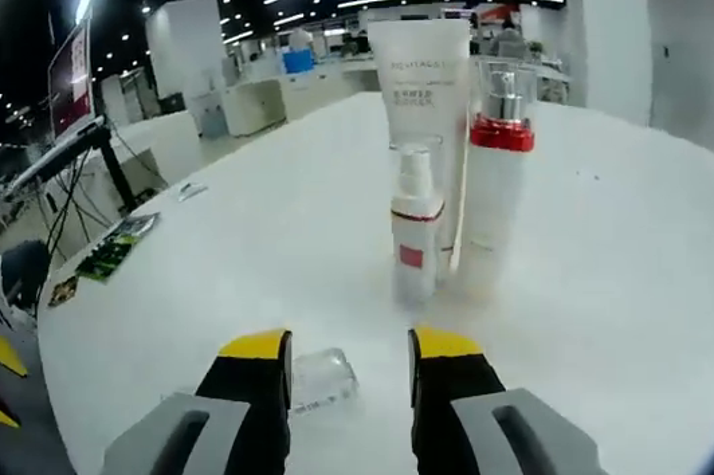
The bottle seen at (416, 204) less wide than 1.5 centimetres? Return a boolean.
False
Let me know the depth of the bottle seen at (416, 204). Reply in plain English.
Looks like 15.5 centimetres.
